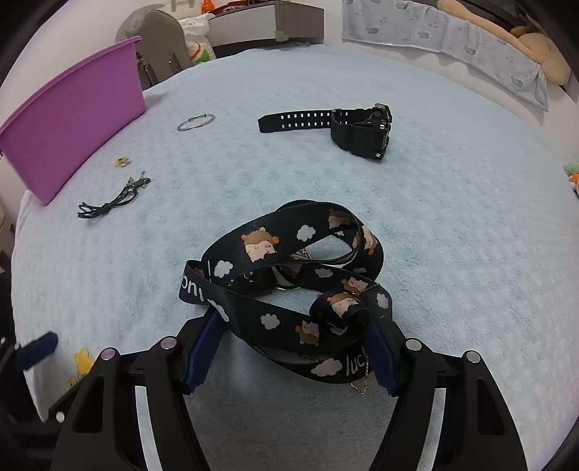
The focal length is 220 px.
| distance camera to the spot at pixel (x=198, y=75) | 18.3 in |
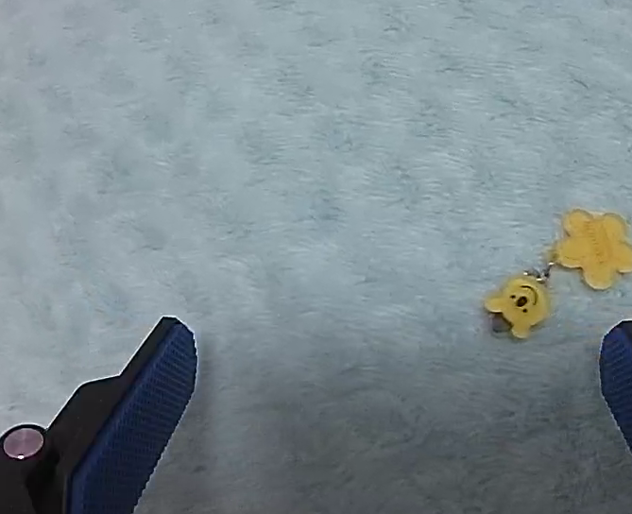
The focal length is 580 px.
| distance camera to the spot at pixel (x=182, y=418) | 5.1 in |
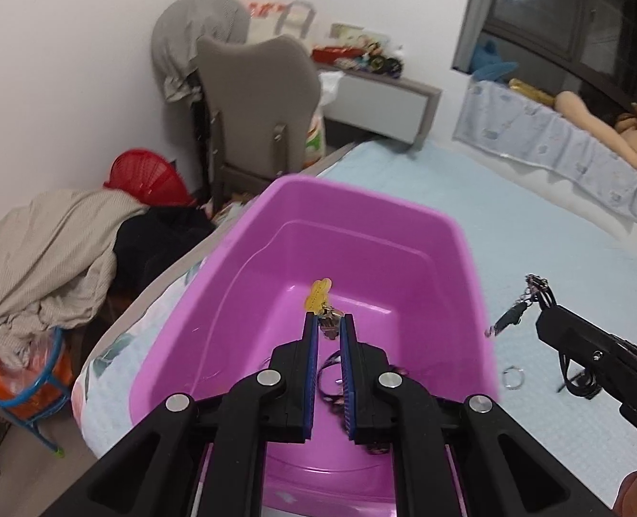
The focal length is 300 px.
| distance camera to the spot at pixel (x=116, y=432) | 9.7 in |
